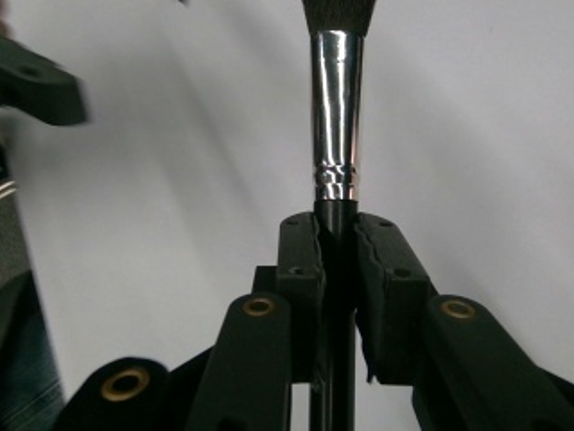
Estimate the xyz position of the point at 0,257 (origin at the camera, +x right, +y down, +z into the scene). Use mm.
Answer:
(-711, 105, 973)

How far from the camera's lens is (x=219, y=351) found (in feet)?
0.19

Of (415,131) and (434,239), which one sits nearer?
(434,239)

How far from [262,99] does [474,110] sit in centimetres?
11.9

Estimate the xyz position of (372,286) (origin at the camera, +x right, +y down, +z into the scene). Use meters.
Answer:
(0.018, 0.015, 0.081)

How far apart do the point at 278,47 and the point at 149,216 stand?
133 mm

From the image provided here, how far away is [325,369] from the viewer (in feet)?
0.29

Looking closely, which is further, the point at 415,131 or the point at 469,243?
the point at 415,131

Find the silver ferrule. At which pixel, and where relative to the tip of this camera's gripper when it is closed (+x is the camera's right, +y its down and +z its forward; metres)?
(334, 115), offset (0.000, -0.032, -0.020)

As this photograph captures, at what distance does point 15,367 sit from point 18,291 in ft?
0.18

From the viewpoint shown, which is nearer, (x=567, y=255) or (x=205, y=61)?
(x=567, y=255)

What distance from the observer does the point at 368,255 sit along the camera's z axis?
3.30 inches

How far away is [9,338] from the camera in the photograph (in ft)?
0.96

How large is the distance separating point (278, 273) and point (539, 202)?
6.20 inches

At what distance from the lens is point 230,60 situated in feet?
0.83

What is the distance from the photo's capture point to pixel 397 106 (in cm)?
21.4

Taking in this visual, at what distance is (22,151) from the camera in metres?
0.26

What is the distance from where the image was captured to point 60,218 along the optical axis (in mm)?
235
